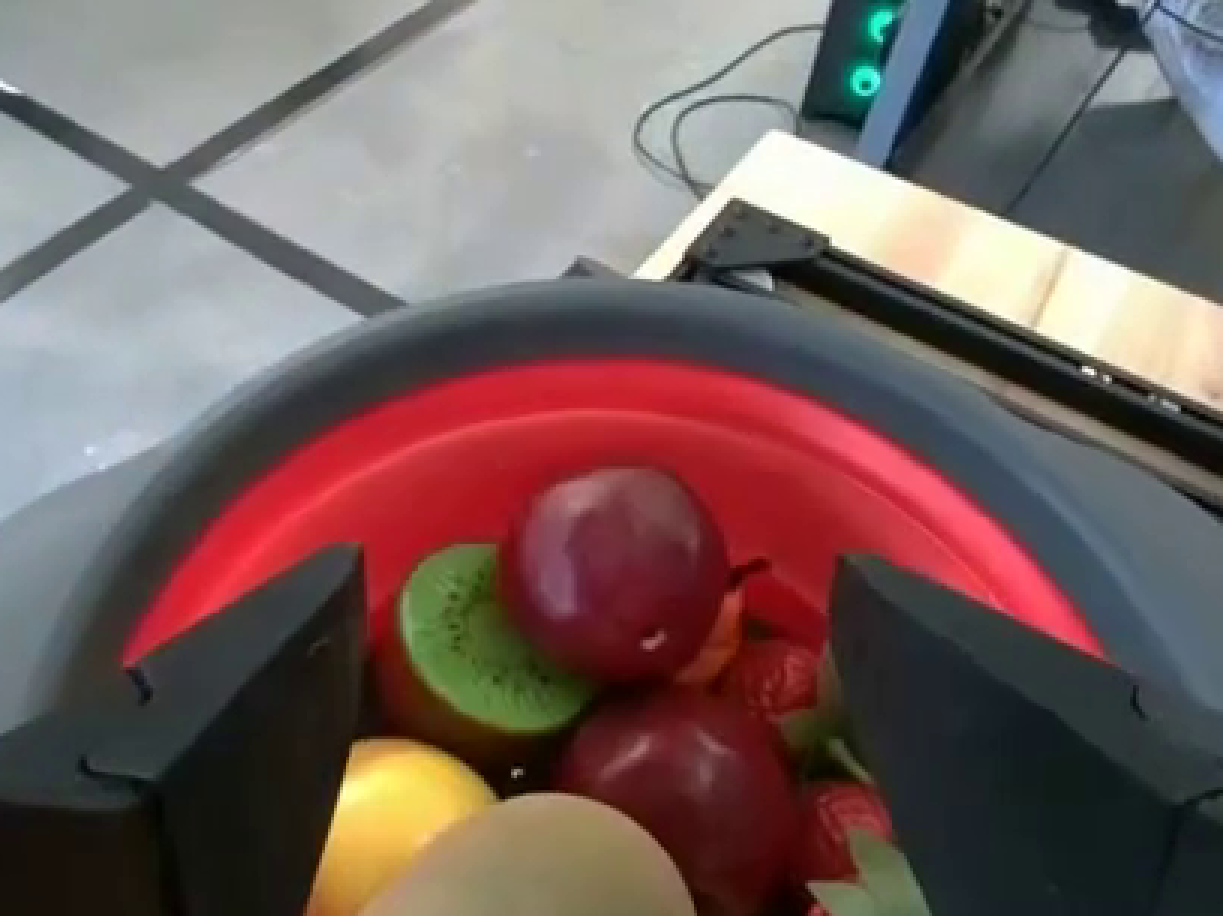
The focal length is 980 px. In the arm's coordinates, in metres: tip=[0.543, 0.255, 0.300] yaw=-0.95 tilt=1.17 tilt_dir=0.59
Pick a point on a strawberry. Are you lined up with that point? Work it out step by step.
Strawberry: pixel (779, 680)
Going straight down, the gripper lands at: (565, 820)
Offset right in the image ≈ 0.049 m
Offset up in the image ≈ 0.046 m
Image right, in the arm's axes = (cos(yaw), sin(yaw)) = (cos(-0.95), sin(-0.95)) = (0.582, -0.813)
Image up, in the arm's axes = (-sin(yaw), cos(yaw)) = (0.813, 0.582)
Move = offset right * image right + offset up * image up = 0.049 * (0.582, -0.813) + 0.046 * (0.813, 0.582) = (0.066, -0.013) m
New position = tip + move = (0.543, 0.255) + (0.066, -0.013) = (0.609, 0.242) m
Distance to move = sqrt(0.066^2 + (-0.013)^2) = 0.067 m
Lined up (within 0.02 m)? 0.067 >= 0.02, so no
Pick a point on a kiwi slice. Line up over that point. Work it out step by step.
Kiwi slice: pixel (461, 641)
Going straight down, the gripper lands at: (565, 820)
Offset right in the image ≈ -0.017 m
Offset up in the image ≈ 0.052 m
Image right, in the arm's axes = (cos(yaw), sin(yaw)) = (cos(-0.95), sin(-0.95)) = (0.582, -0.813)
Image up, in the arm's axes = (-sin(yaw), cos(yaw)) = (0.813, 0.582)
Move = offset right * image right + offset up * image up = -0.017 * (0.582, -0.813) + 0.052 * (0.813, 0.582) = (0.032, 0.044) m
New position = tip + move = (0.543, 0.255) + (0.032, 0.044) = (0.575, 0.299) m
Distance to move = sqrt(0.032^2 + 0.044^2) = 0.054 m
Lined up before the move (within 0.02 m)? 0.054 >= 0.02, so no
